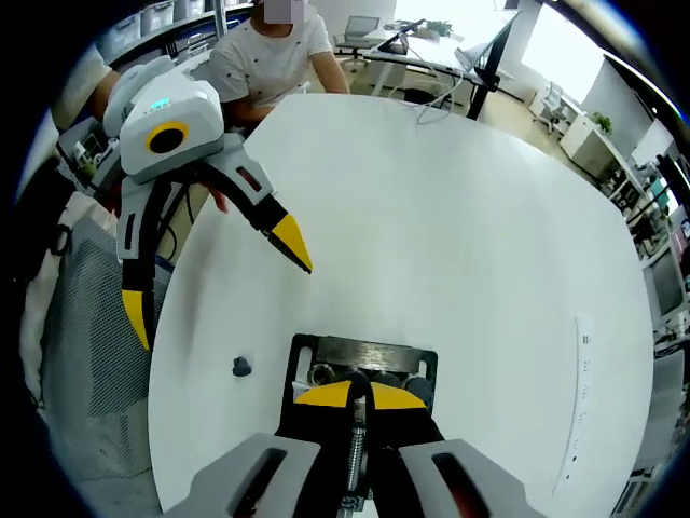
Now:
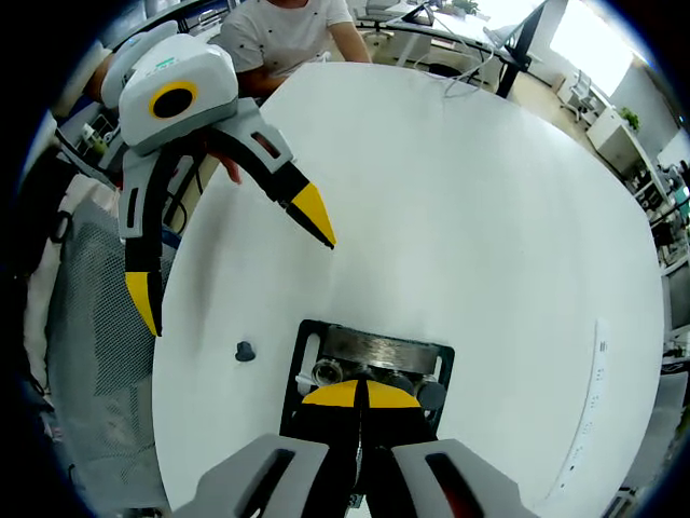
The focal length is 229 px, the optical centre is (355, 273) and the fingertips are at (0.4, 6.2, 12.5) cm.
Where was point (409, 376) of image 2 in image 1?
[396, 375]
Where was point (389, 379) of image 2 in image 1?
[378, 378]
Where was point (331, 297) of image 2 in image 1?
[317, 313]
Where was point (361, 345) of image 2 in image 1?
[351, 351]
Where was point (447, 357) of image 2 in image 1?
[432, 359]
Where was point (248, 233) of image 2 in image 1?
[237, 258]
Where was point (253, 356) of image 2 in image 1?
[249, 370]
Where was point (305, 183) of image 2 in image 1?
[284, 214]
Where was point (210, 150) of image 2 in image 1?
[200, 180]
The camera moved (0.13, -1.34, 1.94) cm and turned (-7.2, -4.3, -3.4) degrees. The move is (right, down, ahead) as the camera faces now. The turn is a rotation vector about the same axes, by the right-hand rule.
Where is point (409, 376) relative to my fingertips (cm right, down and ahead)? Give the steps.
In image 1: (396, 375)
Lens distortion: small
Without the rotation = (396, 375) rotated by (7.2, 4.3, 3.4) degrees = (407, 346)
Disparity in y = 346 - 376 = -30 px
Pixels from centre = 346 - 273 = 73 px
Depth = (focal length × move down - pixels from centre × move ahead) / disparity = (229 × (-1.34) - 73 × 1.94) / (-30) = (-306.86 - 141.62) / (-30) = -448.48 / (-30) = 14.9 cm
Right of the camera ≈ 3.8 cm
Down from the camera ≈ 7.3 cm
From the fingertips = (right, down, depth) - fingertips = (3.8, 7.3, 14.9) - (0.4, 6.2, 12.5) = (3.4, 1.1, 2.4) cm
Between the fingers? no
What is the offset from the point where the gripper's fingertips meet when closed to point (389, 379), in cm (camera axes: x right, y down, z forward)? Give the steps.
In image 1: (378, 378)
Lens distortion: small
Without the rotation = (378, 378) rotated by (7.2, 4.3, 3.4) degrees = (389, 347)
Disparity in y = 347 - 379 = -32 px
Pixels from centre = 347 - 273 = 74 px
Depth = (focal length × move down - pixels from centre × move ahead) / disparity = (229 × (-1.34) - 74 × 1.94) / (-32) = (-306.86 - 143.56) / (-32) = -450.42 / (-32) = 14.1 cm
Right of the camera ≈ 2.3 cm
Down from the camera ≈ 7.1 cm
From the fingertips = (right, down, depth) - fingertips = (2.3, 7.1, 14.1) - (0.4, 6.2, 12.5) = (1.9, 0.9, 1.6) cm
Between the fingers? no
